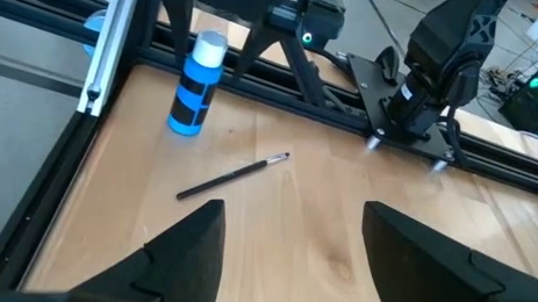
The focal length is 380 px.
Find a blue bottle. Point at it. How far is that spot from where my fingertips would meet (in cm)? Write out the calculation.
Where the fingertips would meet: at (299, 217), depth ≈ 10.9 cm
Blue bottle: at (203, 62), depth ≈ 31.5 cm
Ahead = object depth − fingertip depth = 31.5 − 10.9 = 20.6 cm
Right of the fingertips ≈ -6.0 cm
Down from the fingertips ≈ -9.4 cm
Distance = √(ahead² + right² + down²) = √(20.6² + (-6.0)² + (-9.4)²) = 23.4 cm
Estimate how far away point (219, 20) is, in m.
0.574
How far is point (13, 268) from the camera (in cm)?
22.4
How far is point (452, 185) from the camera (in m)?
0.493
